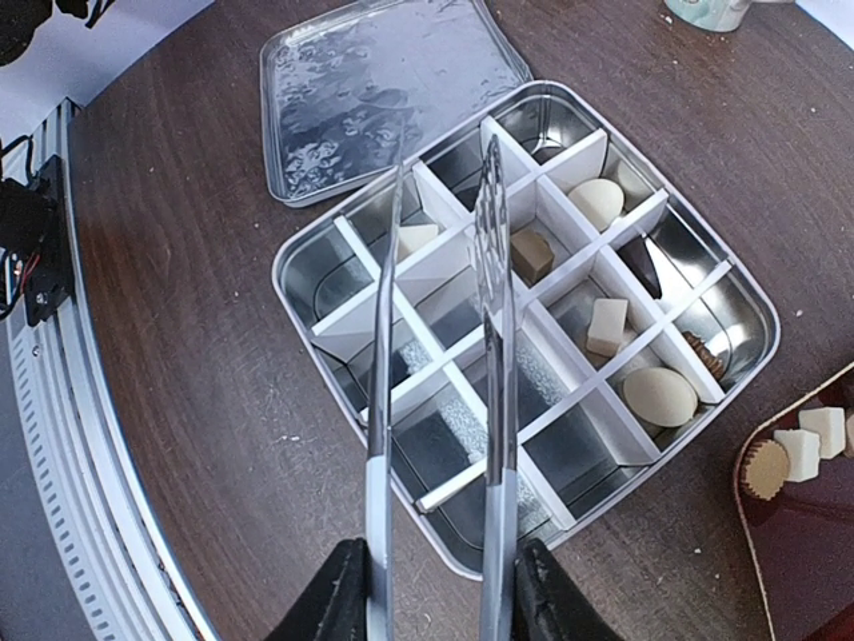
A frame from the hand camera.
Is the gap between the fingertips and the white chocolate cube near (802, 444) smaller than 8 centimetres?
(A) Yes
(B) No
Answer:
(B) No
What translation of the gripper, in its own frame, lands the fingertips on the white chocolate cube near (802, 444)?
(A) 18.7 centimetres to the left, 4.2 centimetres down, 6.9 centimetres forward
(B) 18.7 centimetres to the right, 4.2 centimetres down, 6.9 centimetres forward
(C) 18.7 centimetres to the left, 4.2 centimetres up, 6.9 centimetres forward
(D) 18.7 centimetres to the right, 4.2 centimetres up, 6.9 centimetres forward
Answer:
(B) 18.7 centimetres to the right, 4.2 centimetres down, 6.9 centimetres forward
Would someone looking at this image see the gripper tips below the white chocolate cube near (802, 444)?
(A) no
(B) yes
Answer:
(B) yes
